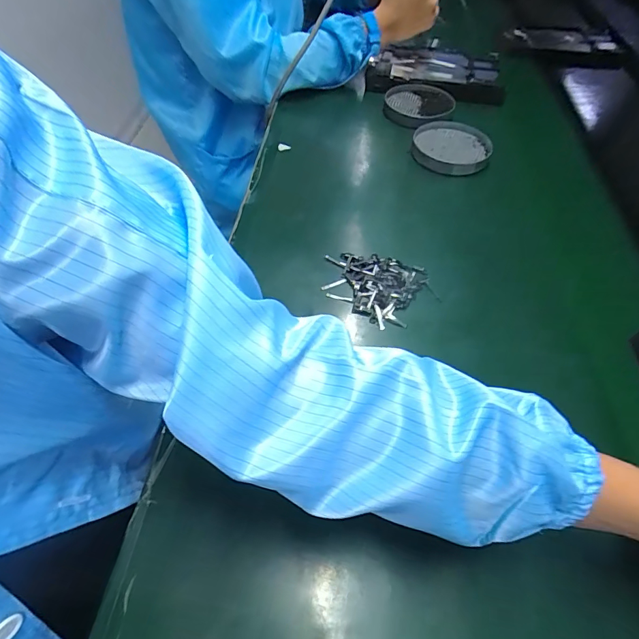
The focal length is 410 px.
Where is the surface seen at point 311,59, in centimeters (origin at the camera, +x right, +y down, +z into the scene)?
(-1.4, -46.7, 74.0)

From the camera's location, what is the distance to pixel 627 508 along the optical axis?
0.222 m

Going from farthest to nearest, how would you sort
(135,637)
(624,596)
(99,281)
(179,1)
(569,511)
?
(179,1) → (624,596) → (135,637) → (569,511) → (99,281)

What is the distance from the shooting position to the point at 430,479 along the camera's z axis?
0.203 metres

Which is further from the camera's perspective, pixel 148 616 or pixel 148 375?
pixel 148 616

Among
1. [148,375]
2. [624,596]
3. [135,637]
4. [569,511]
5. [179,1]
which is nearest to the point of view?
[148,375]

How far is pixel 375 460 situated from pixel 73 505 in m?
0.196

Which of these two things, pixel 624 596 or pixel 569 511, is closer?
pixel 569 511

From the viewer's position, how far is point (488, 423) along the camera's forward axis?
0.216 m

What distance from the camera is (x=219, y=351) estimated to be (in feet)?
0.598

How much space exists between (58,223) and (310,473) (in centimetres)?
15.6

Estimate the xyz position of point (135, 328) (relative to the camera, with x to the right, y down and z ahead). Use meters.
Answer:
(-0.080, 0.004, 0.180)

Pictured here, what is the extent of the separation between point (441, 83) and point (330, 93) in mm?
209

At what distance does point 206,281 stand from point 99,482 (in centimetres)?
19.7

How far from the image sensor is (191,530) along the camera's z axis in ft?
0.977

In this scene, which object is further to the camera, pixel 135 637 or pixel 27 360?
pixel 135 637

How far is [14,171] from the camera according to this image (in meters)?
0.154

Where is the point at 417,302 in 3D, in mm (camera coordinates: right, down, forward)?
(106, -18, 445)

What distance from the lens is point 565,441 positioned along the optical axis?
0.227m

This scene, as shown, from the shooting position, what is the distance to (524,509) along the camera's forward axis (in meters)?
0.212

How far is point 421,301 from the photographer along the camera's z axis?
447mm

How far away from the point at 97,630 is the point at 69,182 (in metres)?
0.271
